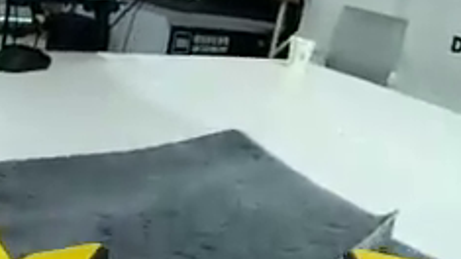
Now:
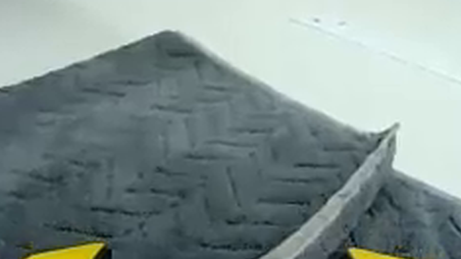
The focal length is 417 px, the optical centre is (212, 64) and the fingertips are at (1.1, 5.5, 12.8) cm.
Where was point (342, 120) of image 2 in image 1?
[357, 204]
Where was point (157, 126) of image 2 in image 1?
[233, 190]
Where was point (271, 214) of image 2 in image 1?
[310, 251]
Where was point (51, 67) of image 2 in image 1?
[143, 142]
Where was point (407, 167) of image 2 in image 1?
[402, 237]
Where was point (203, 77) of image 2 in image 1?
[260, 164]
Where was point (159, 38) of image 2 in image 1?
[228, 134]
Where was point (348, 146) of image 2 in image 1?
[362, 219]
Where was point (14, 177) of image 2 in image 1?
[137, 211]
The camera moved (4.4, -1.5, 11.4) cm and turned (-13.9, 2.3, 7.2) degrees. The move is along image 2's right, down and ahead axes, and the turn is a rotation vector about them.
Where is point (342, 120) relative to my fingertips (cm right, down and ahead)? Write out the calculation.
In image 1: (357, 204)
Lens distortion: too large to triangulate
Depth ~ 27.9 cm
Right of the camera ~ 9.1 cm
Down from the camera ~ 3.9 cm
From the fingertips = (right, down, depth) - fingertips = (9.1, 3.9, 27.9) - (1.1, 5.5, 12.8) = (8.0, -1.6, 15.1) cm
Is that point where the fingertips would close? no
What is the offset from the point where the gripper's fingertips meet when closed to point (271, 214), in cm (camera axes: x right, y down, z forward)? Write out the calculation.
In image 1: (310, 251)
Lens distortion: too large to triangulate
Depth ~ 18.3 cm
Right of the camera ~ 2.7 cm
Down from the camera ~ 7.0 cm
From the fingertips = (right, down, depth) - fingertips = (2.7, 7.0, 18.3) - (1.1, 5.5, 12.8) = (1.6, 1.5, 5.5) cm
Is that point where the fingertips would close? no
